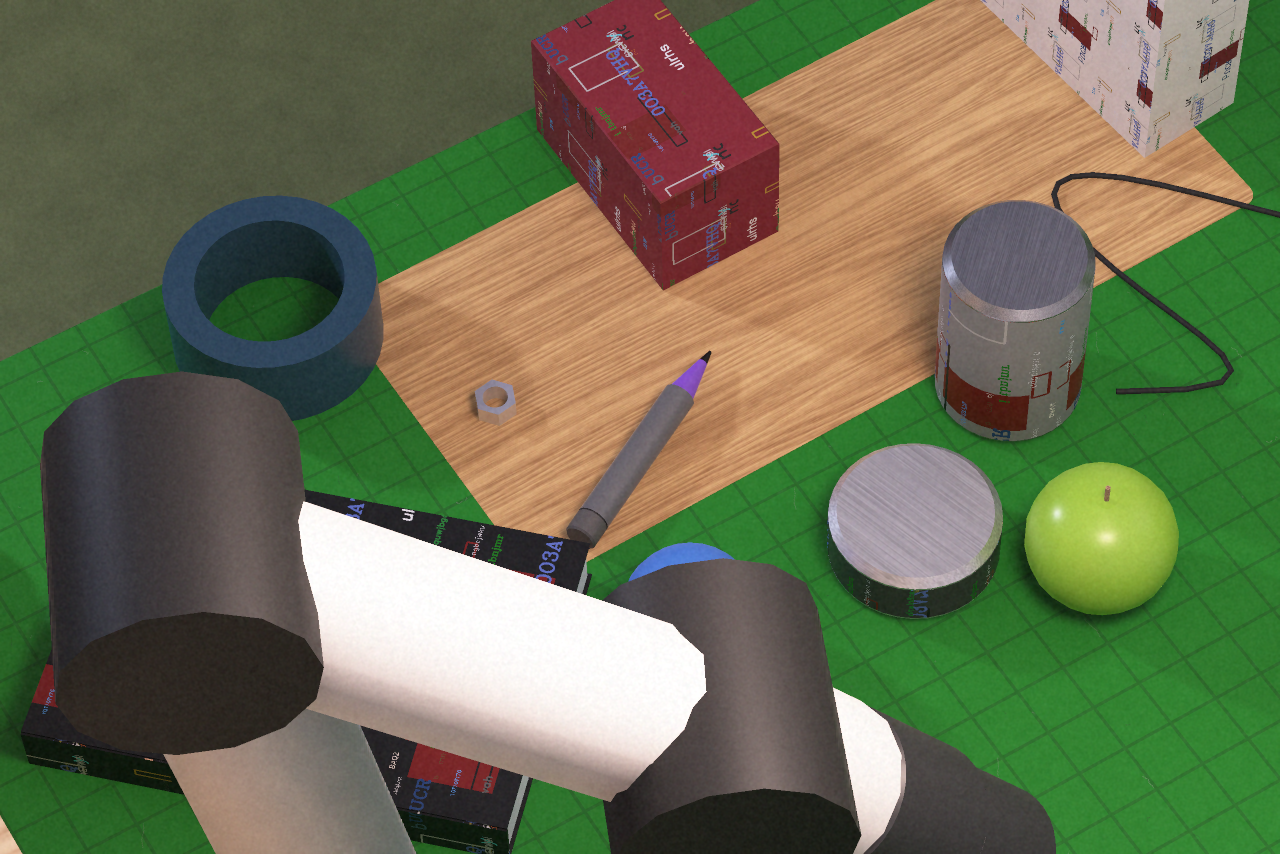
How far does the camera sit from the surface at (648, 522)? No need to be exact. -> 2.0 meters
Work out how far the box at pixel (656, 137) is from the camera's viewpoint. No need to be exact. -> 2.0 meters
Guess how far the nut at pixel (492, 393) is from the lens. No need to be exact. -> 2.0 meters
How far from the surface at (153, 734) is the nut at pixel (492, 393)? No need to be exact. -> 0.7 meters
